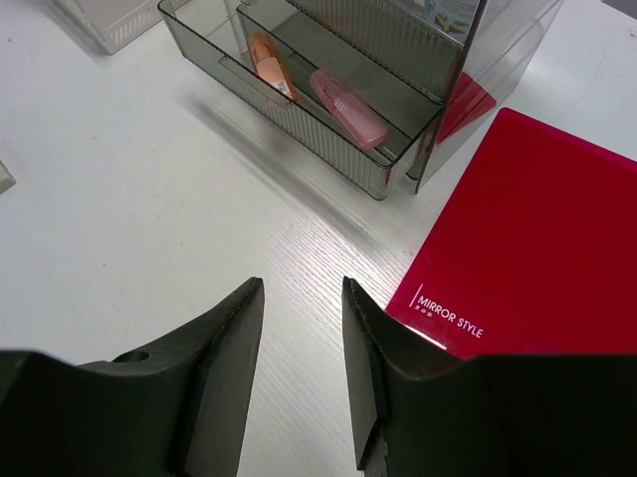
Viewed upside down, would the red notebook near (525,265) look higher in the photo than the pink marker near (363,124)?
=> yes
Drawing a vertical line through the red notebook, how many of the pink marker near (363,124) and the red notebook lie strictly to its right in the picture: one or none?
=> none
Turn this photo 90° to the right: does the red notebook end up below or above the orange marker near (269,65)?
=> below
If you crop this photo from the bottom edge upward, is the pink marker near (363,124) the last of the two to be cut away, compared with the red notebook?
=> yes
